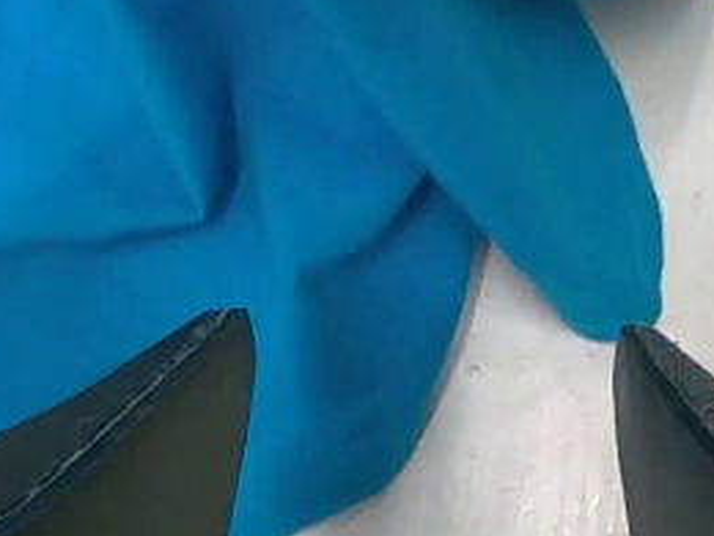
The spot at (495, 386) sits 24.5 cm from the camera.
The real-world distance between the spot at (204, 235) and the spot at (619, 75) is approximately 10.7 cm.
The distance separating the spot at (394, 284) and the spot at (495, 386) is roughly 3.3 cm.
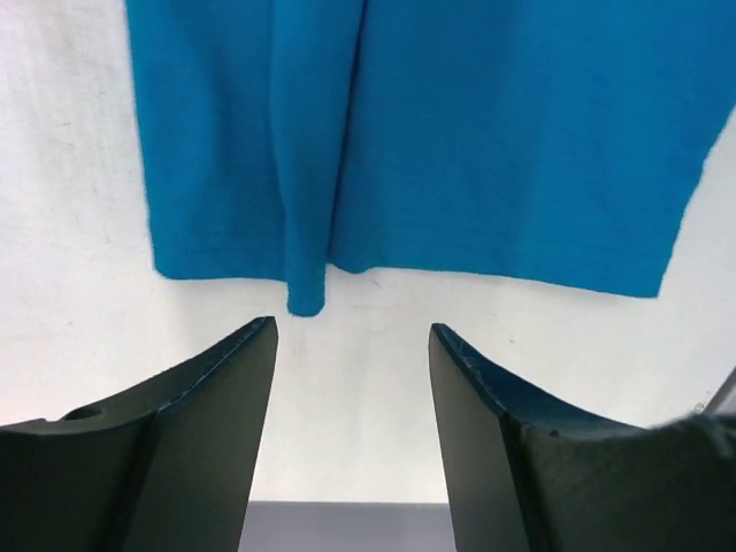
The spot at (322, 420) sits 25.0 cm from the camera.
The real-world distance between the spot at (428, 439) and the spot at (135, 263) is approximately 18.2 cm.
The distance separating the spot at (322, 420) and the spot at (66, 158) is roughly 17.3 cm.
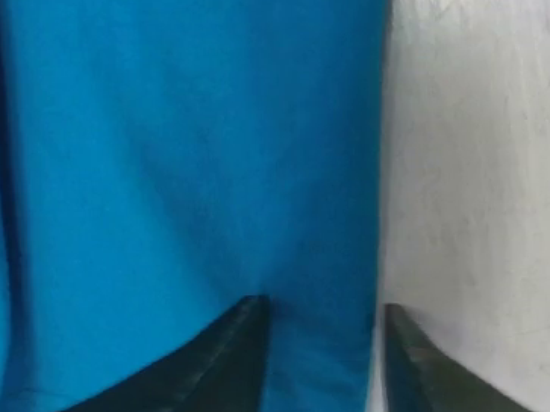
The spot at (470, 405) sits 8.0 cm from the camera.
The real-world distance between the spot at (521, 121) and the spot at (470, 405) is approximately 6.2 cm.
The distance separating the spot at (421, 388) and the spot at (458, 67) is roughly 6.4 cm.
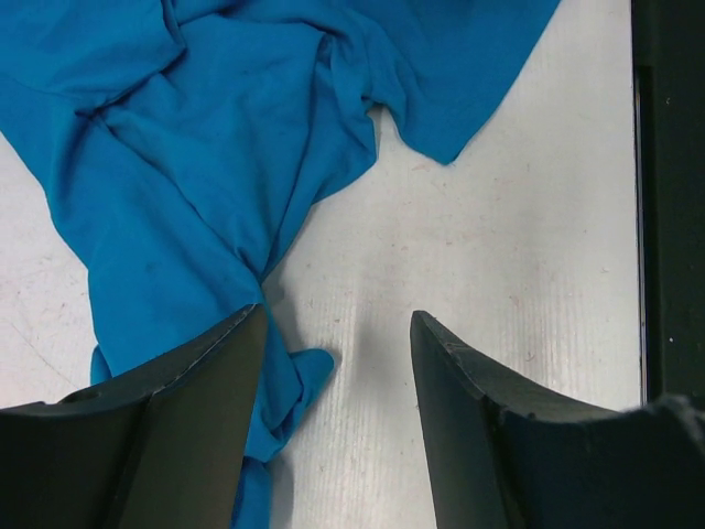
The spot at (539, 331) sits 24.8 cm from the camera.
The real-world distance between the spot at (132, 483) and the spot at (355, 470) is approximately 21.1 cm.
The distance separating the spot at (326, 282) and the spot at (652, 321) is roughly 18.8 cm.
